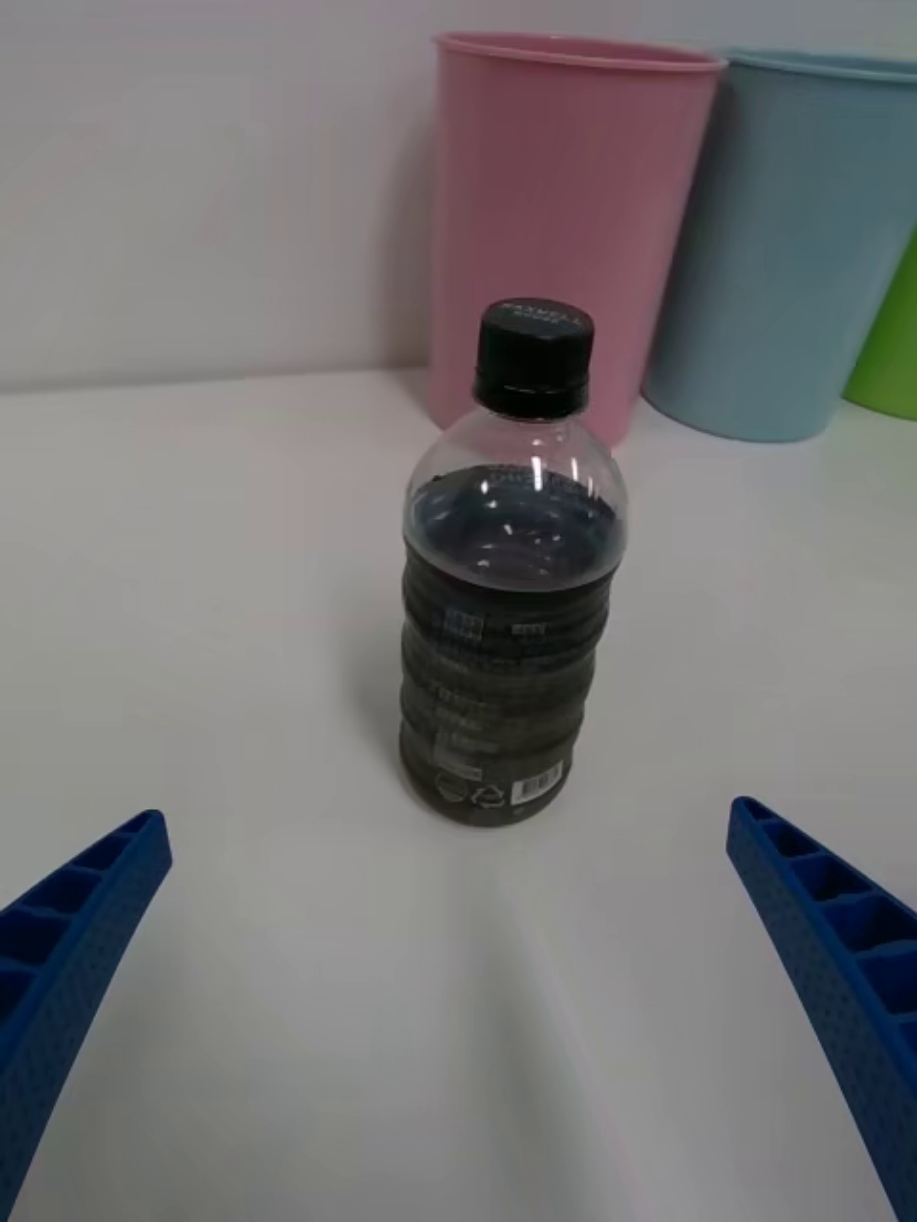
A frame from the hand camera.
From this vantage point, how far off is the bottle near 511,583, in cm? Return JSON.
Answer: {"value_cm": 21.1}
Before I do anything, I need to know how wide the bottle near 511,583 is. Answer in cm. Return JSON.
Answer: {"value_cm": 6.4}
